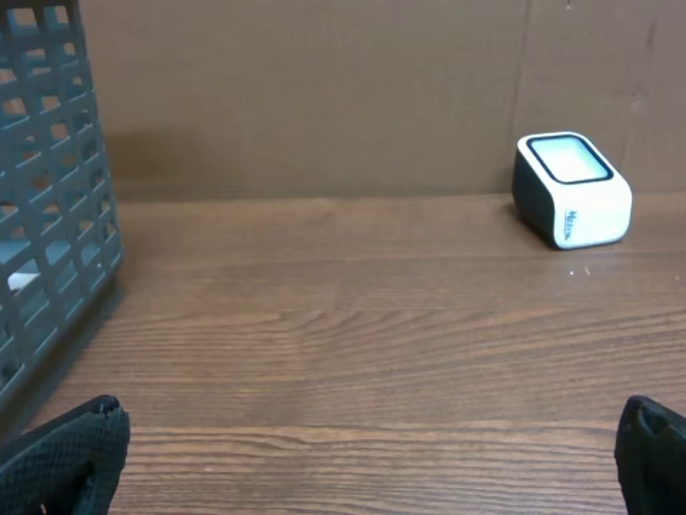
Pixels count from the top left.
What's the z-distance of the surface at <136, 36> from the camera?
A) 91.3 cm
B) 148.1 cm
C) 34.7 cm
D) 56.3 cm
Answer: D) 56.3 cm
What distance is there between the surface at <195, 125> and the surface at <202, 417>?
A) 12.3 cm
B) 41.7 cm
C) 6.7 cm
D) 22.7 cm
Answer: B) 41.7 cm
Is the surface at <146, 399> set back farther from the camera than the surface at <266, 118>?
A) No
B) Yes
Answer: A) No
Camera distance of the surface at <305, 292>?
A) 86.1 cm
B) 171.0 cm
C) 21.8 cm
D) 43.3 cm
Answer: D) 43.3 cm
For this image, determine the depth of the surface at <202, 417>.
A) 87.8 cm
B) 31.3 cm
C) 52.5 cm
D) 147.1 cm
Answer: B) 31.3 cm
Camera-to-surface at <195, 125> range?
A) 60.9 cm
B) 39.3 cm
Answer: A) 60.9 cm
